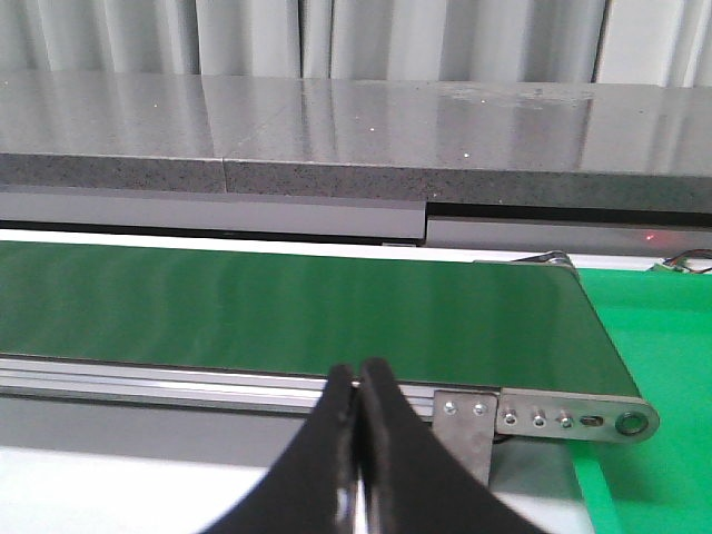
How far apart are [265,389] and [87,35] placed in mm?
1249

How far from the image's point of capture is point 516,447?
35.3cm

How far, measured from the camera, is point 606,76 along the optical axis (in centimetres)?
115.3

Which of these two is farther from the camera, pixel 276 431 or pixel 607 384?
pixel 276 431

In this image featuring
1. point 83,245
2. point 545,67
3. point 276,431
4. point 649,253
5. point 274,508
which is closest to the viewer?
point 274,508

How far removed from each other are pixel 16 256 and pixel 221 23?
36.44 inches

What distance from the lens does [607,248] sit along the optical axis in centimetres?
61.5

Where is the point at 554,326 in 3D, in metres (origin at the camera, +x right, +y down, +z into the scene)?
(0.130, 0.046, 0.353)

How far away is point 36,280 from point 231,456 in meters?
0.197

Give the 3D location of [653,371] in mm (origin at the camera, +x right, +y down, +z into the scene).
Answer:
(228, 89, 420)

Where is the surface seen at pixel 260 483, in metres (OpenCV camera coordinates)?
(-0.012, 0.030, 0.072)

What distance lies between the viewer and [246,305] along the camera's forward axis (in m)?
0.374

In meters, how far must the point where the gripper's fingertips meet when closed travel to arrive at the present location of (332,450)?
0.038

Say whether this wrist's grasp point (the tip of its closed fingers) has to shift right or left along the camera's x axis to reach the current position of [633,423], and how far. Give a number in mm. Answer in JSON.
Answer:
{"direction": "right", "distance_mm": 145}

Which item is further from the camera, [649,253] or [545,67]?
[545,67]

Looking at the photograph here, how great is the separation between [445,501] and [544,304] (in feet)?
1.096

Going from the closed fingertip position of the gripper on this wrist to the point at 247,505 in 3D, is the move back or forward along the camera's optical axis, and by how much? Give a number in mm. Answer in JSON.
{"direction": "back", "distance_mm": 50}

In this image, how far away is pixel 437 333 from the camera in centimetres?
34.5

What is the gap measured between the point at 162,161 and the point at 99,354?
33.1cm

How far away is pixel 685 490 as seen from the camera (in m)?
0.320

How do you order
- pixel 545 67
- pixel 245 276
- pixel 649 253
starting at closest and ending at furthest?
pixel 245 276 → pixel 649 253 → pixel 545 67

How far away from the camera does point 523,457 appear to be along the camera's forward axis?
34.6 centimetres

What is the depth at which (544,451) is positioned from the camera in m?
0.352

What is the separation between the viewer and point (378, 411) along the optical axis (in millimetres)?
90

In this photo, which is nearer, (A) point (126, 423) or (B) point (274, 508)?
(B) point (274, 508)

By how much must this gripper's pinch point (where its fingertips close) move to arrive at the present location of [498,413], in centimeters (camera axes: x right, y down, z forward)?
(7.6, 5.4, 18.1)

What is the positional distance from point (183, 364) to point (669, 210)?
0.507 m
